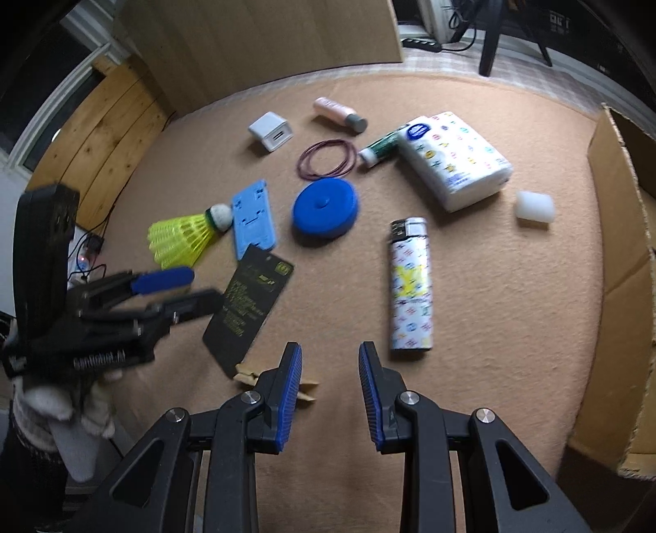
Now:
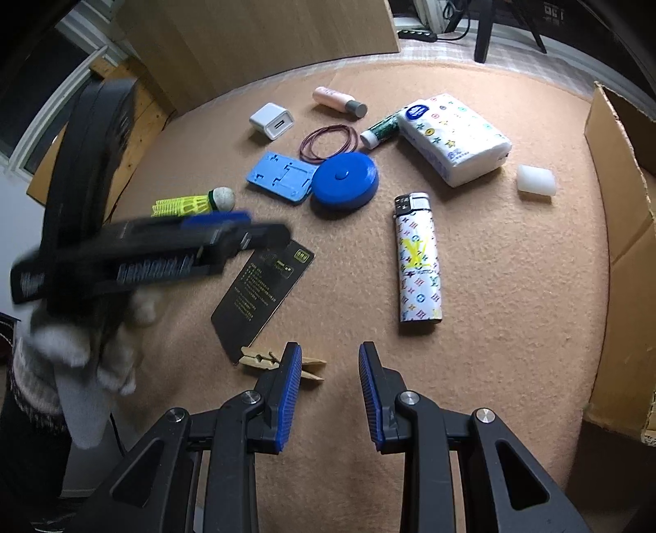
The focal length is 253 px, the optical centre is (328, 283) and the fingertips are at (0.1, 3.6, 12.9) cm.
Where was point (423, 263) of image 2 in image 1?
[415, 291]
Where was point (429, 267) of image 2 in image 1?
[421, 297]
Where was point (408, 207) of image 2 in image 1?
[403, 233]
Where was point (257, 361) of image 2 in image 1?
[251, 379]
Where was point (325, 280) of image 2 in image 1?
[318, 303]
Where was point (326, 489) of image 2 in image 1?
[315, 501]
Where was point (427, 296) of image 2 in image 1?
[418, 325]
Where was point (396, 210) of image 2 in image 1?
[392, 235]
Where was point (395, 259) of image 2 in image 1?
[388, 285]
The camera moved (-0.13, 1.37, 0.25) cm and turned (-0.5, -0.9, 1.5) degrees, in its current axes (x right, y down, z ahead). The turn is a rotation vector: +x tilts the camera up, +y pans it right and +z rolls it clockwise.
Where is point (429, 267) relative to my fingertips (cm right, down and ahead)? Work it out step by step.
Match in image 1: (421, 297)
Lens distortion: small
Corrected for the turn = (421, 297) rotated by (0.5, 0.9, -1.5) degrees = (426, 292)
Shift in y = 292 - 267 = 25 px
Pixels from centre = 292 - 283 = 9 px
Depth = (focal length * move down - pixels from centre * move ahead) / shift = (253 * 1.37 - 9 * 0.25) / 25 = (346.61 - 2.25) / 25 = 344.36 / 25 = 13.8 cm
Right of the camera ≈ 5.8 cm
Down from the camera ≈ -0.9 cm
From the fingertips = (right, down, depth) - fingertips = (5.8, -0.9, 13.8) - (0.1, 3.6, 12.9) = (5.7, -4.5, 0.9) cm
If I closed now, would that point be between the fingertips? no
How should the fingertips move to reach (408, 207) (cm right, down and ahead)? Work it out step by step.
Match in image 1: (403, 233)
Lens distortion: too large to triangulate
Depth by eye ≈ 14.7 cm
Right of the camera ≈ 4.9 cm
Down from the camera ≈ -4.8 cm
From the fingertips = (right, down, depth) - fingertips = (4.9, -4.8, 14.7) - (0.1, 3.6, 12.9) = (4.8, -8.4, 1.8) cm
If I closed now, would that point be between the fingertips? no
